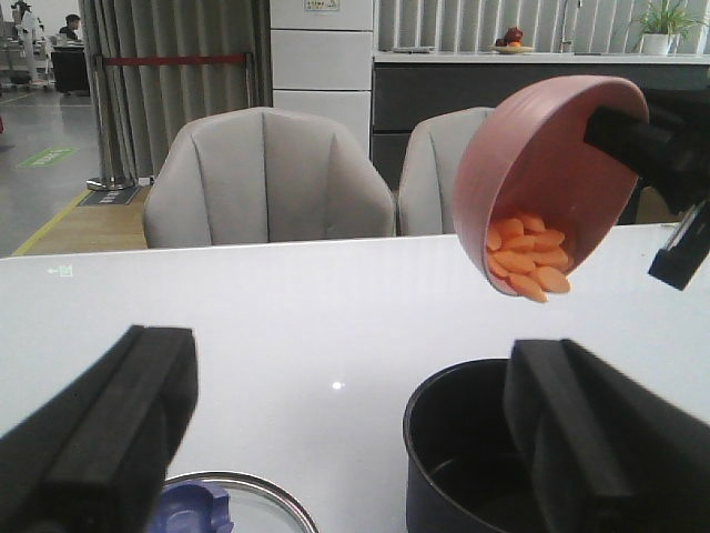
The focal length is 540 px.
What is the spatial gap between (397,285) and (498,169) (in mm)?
480

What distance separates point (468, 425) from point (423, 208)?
730 millimetres

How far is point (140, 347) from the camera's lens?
3.63 inches

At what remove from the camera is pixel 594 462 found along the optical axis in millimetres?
78

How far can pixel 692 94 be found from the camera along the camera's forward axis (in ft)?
1.014

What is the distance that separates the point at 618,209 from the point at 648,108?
0.064 m

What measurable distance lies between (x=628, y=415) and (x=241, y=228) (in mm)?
1090

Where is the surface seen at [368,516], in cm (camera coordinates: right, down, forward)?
(0.9, 19.7, 39.2)

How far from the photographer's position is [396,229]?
3.693ft

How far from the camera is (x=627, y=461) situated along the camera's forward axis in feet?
0.255

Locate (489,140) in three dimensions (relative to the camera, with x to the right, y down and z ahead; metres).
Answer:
(0.071, -0.054, 0.289)

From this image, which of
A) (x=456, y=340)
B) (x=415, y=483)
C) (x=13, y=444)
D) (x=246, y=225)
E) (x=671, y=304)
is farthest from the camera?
(x=246, y=225)

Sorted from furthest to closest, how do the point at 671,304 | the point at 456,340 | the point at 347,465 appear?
the point at 671,304 → the point at 456,340 → the point at 347,465

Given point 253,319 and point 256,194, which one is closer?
point 253,319

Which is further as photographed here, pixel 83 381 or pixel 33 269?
pixel 33 269

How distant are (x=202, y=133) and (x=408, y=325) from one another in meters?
0.661

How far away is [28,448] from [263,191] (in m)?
1.103

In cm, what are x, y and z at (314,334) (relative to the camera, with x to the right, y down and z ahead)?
(-4.8, 10.7, 62.7)

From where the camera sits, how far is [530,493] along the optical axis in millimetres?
416

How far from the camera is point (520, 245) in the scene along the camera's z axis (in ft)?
1.123

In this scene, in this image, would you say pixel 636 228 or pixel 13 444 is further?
pixel 636 228

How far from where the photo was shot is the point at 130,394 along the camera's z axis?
8.0 centimetres

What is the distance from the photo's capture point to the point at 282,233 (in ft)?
3.830
